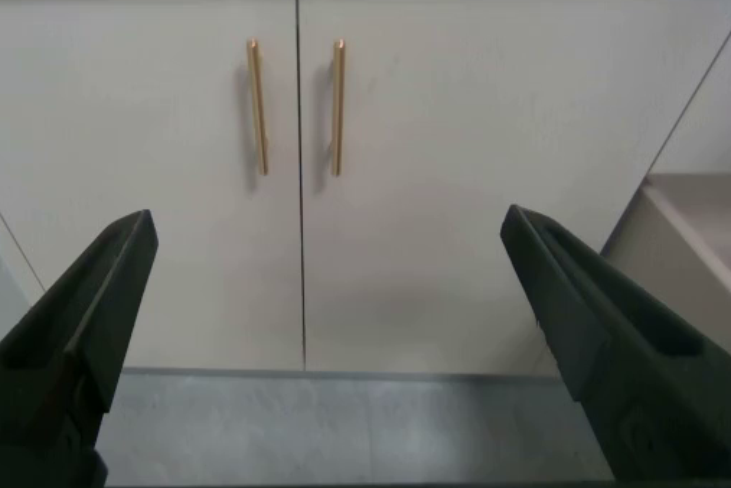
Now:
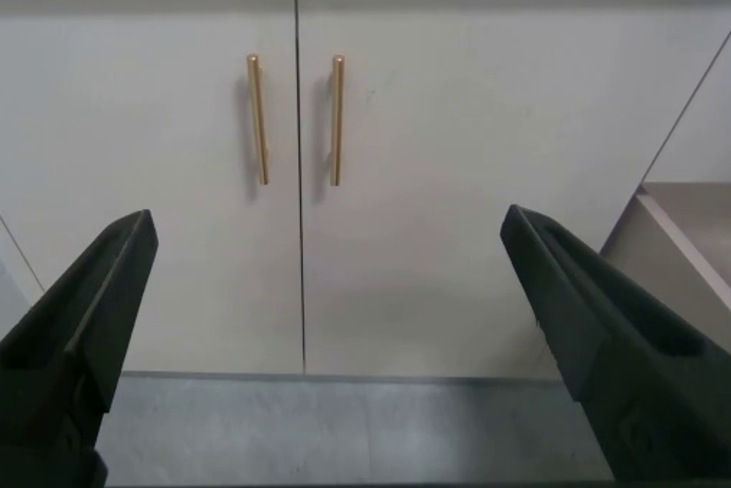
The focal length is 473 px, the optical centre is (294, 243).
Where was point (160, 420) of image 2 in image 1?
[159, 418]
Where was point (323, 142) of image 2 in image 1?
[324, 132]
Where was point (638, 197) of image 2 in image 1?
[643, 189]
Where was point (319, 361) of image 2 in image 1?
[319, 359]
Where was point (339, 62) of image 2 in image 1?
[340, 49]
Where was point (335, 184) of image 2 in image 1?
[336, 175]
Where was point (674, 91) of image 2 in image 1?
[680, 80]
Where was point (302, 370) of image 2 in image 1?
[302, 367]
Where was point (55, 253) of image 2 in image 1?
[53, 247]
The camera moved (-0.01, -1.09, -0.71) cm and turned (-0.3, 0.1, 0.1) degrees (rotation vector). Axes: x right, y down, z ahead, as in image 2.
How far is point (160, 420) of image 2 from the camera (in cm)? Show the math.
In image 1: (159, 418)
Lens distortion: small
Corrected for the turn = (159, 418) rotated by (0.3, -0.1, -0.1) degrees = (159, 416)
Disparity in y = 416 - 420 = -4 px, too small to triangulate
Estimated depth ≈ 88.3 cm
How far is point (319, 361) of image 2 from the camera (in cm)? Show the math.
In image 1: (319, 359)
Lens distortion: small
Corrected for the turn = (319, 359) rotated by (0.3, -0.1, -0.1) degrees = (318, 356)
Disparity in y = 356 - 361 = -5 px, too small to triangulate
Estimated depth ≈ 80.8 cm
